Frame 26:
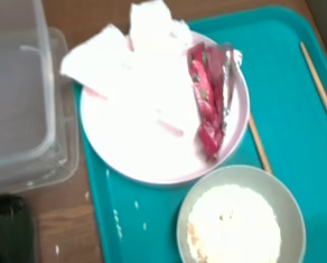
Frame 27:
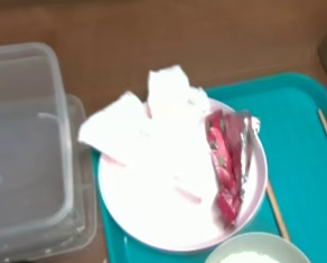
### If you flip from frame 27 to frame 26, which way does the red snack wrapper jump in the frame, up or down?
up

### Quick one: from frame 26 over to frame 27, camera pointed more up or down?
up

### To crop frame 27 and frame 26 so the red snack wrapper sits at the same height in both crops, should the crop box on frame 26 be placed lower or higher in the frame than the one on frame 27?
higher

